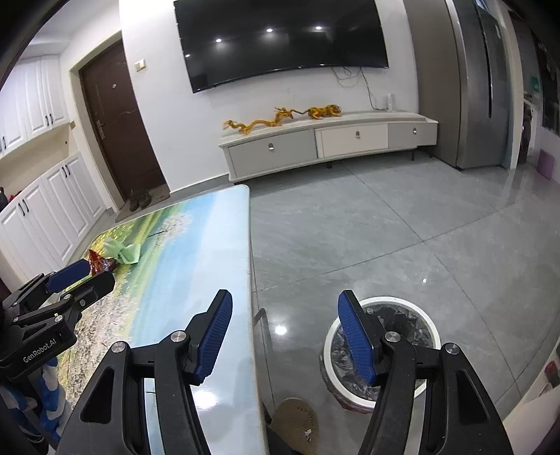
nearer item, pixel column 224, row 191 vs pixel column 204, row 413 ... pixel column 204, row 413
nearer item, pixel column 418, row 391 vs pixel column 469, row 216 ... pixel column 418, row 391
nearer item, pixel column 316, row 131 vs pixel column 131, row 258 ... pixel column 131, row 258
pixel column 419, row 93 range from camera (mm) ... 1403
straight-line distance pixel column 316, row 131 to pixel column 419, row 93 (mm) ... 1245
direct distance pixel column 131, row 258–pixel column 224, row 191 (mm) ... 280
